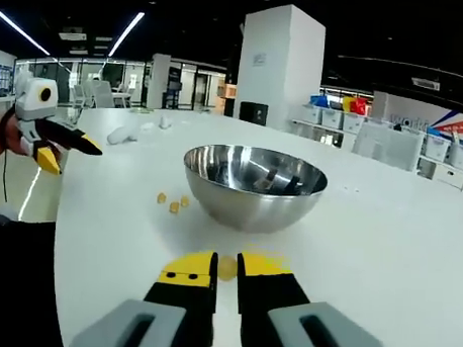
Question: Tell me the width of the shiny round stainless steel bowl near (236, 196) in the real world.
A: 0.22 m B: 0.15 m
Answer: B

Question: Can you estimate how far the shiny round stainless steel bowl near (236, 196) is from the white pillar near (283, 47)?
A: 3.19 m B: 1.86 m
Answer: A

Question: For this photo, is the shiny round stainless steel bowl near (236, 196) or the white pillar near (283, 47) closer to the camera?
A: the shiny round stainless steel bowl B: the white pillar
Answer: A

